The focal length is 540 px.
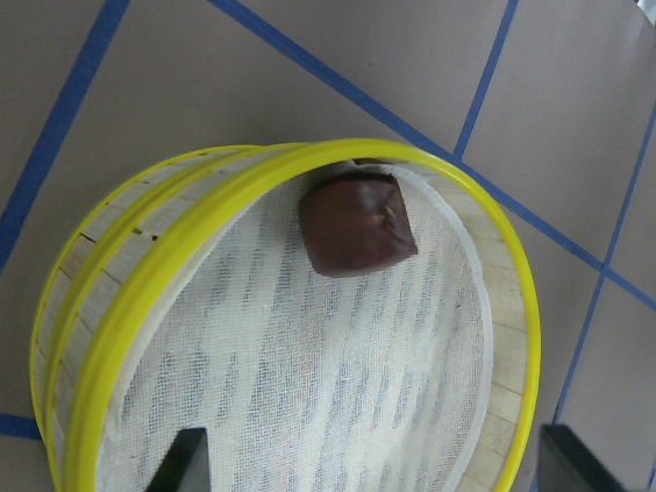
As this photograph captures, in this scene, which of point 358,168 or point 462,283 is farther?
point 462,283

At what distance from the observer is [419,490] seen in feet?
0.951

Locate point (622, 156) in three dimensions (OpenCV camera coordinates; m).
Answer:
(0.283, -0.086, 0.515)

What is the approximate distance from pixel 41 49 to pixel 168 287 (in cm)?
14.9

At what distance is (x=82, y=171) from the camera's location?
0.855 ft

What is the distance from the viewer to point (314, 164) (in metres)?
0.191

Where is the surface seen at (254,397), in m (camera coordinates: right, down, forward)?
(-0.032, 0.065, 0.231)

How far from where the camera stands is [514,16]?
410 mm

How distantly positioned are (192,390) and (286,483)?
0.069 m

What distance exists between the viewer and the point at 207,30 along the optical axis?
0.935 feet

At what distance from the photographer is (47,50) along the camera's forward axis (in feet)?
0.808

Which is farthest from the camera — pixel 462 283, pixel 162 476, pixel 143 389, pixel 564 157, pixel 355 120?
pixel 564 157

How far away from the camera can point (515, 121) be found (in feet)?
1.395

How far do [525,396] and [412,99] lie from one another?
0.668ft

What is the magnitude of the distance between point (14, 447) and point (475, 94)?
1.184 ft

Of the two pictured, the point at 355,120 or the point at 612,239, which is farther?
the point at 612,239

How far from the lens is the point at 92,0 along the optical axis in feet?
0.833

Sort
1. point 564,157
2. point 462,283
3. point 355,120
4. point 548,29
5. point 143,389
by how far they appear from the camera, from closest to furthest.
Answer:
point 143,389
point 462,283
point 355,120
point 548,29
point 564,157

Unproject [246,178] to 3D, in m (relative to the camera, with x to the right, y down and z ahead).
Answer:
(-0.028, -0.023, 0.183)

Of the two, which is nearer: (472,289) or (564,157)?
(472,289)

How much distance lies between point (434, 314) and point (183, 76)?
181mm

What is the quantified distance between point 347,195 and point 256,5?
150 mm

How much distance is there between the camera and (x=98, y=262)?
204mm
